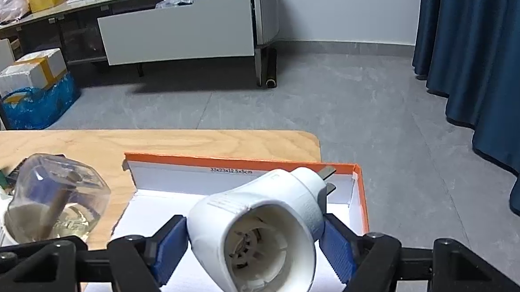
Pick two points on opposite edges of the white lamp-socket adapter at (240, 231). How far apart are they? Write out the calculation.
True size ~ 4.8 cm
Opposite edges: (186, 221), (315, 247)
Apparent size = sqrt((315 - 186)**2 + (247 - 221)**2) = 132 px
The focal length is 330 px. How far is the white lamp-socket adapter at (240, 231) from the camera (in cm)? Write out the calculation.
Depth = focal length * true size / apparent size = 330 * 4.8 / 132 = 12.0 cm
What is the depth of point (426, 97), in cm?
128.3
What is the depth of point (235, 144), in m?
0.413
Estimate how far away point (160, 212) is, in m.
0.313
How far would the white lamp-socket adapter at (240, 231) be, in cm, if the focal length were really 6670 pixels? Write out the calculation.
Depth = focal length * true size / apparent size = 6670 * 4.8 / 132 = 242.5 cm
